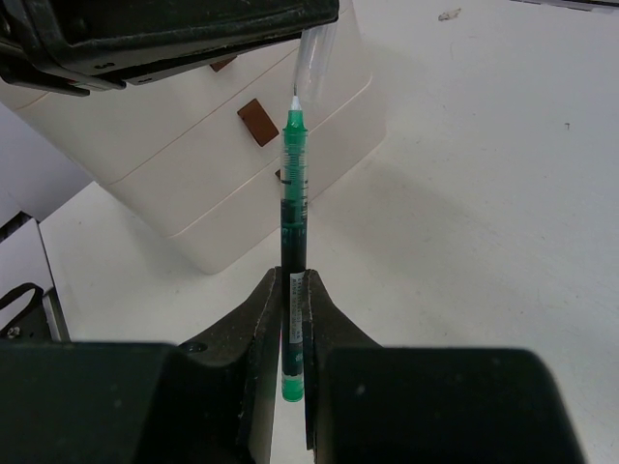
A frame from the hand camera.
**Question:** How far back from the lens is pixel column 264, row 43, in cm? Leave out the unit.
**Answer:** 13.1

**Question:** Along the viewing direction, how far away is pixel column 427, row 115, in cm? Leave out the unit.
**Answer:** 43.6

**Question:** Camera distance of pixel column 286, row 229, in cm? Leave out the unit.
**Answer:** 13.6

**Question:** 24 centimeters — is pixel column 225, row 272 closer than that to the camera?
**Answer:** no

**Question:** Which has more distance from the camera: pixel column 470, row 40 or pixel column 291, row 56?
**Answer:** pixel column 470, row 40

**Question:** Report the depth value at pixel column 238, row 285. Measure in cm. Leave out the unit.
**Answer:** 39.5

